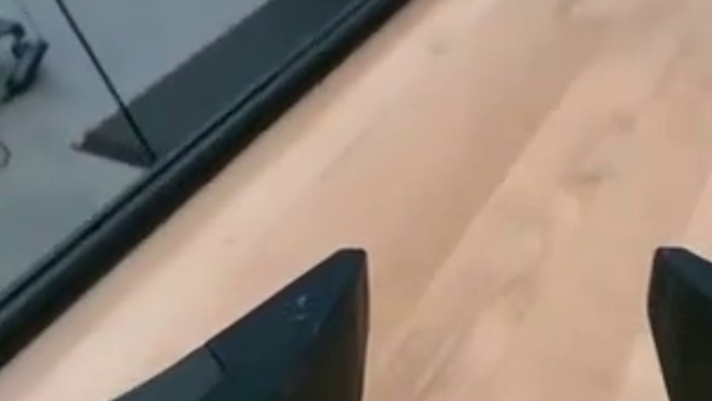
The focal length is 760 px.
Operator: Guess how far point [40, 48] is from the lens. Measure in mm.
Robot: 2846
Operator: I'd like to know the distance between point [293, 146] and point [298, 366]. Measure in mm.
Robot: 385
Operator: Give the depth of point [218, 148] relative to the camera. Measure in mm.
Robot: 451
